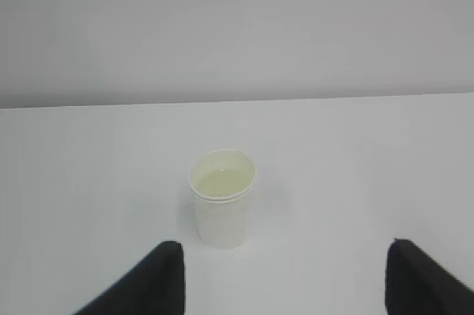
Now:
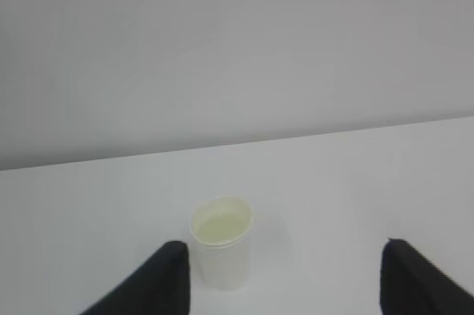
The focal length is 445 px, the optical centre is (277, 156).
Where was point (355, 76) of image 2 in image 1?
[373, 35]
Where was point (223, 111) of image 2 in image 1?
[229, 64]
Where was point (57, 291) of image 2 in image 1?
[45, 237]
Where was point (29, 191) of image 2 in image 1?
[21, 133]
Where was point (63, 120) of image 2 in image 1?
[60, 61]
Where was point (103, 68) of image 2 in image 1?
[104, 5]
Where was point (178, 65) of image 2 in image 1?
[185, 9]
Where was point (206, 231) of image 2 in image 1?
[206, 184]
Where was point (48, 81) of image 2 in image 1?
[44, 15]
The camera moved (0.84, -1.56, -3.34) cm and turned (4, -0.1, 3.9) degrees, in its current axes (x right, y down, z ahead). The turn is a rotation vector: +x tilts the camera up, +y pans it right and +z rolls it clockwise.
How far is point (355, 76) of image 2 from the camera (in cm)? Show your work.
Same point in image 1: (373, 35)
Lens distortion: small
Corrected for the turn = (373, 35) rotated by (-4, 0.1, -3.9) degrees = (365, 62)
Shift in y = 62 - 76 = -14 px
Pixels from centre = 62 - 156 = -94 px
Depth = (focal length × move down - pixels from centre × move ahead) / shift = (445 × (-1.56) - (-94) × (-3.34)) / (-14) = (-694.2 - 313.96) / (-14) = -1008.16 / (-14) = 72.0 cm
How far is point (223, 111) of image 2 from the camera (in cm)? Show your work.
Same point in image 1: (229, 64)
Lens distortion: small
Corrected for the turn = (229, 64) rotated by (-4, 0.1, -3.9) degrees = (225, 99)
Shift in y = 99 - 111 = -12 px
Pixels from centre = 99 - 156 = -57 px
Depth = (focal length × move down - pixels from centre × move ahead) / shift = (445 × (-1.56) - (-57) × (-3.34)) / (-12) = (-694.2 - 190.38) / (-12) = -884.58 / (-12) = 73.7 cm
